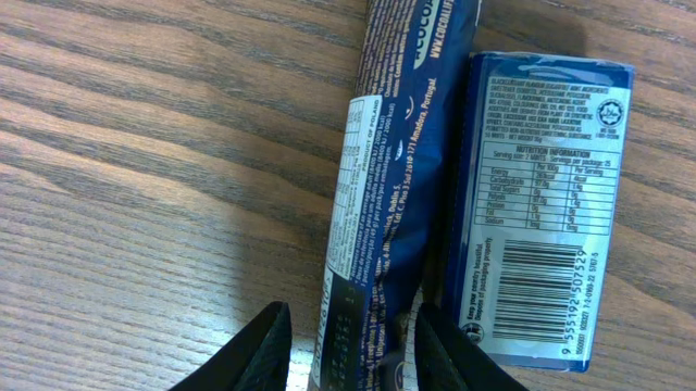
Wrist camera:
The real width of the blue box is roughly 3.7 cm.
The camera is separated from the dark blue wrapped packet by 8.2 cm.
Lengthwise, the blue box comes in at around 7.7 cm.
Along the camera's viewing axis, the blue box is 8.5 cm out.
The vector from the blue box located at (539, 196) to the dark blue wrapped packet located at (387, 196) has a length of 3.8 cm.
